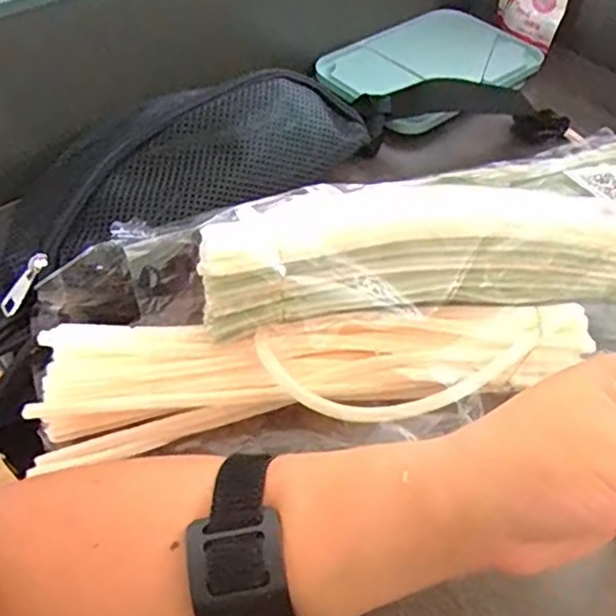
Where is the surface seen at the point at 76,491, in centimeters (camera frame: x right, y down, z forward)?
(-9.6, 7.6, 26.2)

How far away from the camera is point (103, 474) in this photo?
26.6cm

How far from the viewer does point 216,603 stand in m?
0.229

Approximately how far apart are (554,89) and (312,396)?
1.448 feet

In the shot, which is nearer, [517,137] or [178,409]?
[178,409]

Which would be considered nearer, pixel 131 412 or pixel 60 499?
pixel 60 499

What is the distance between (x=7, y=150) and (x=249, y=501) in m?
0.422

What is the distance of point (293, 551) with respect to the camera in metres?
0.235

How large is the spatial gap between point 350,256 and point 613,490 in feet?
0.540

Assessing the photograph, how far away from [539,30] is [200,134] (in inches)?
15.47

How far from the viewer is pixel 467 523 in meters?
0.230

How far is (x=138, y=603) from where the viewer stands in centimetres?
23.4

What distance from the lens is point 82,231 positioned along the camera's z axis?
376mm

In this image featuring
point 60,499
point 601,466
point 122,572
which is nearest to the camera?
point 601,466

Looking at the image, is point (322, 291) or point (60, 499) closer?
point (60, 499)

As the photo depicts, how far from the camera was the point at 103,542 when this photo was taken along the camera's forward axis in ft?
0.802

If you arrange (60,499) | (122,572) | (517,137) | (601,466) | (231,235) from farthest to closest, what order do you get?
(517,137), (231,235), (60,499), (122,572), (601,466)

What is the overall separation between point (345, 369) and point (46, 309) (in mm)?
165

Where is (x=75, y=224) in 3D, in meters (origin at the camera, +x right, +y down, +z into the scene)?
(-0.137, -0.049, 0.372)

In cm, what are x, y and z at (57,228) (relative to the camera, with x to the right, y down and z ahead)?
(-14.6, -4.6, 36.8)

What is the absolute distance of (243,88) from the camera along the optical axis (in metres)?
0.407

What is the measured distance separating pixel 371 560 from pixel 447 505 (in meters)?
0.036

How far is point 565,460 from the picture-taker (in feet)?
0.709
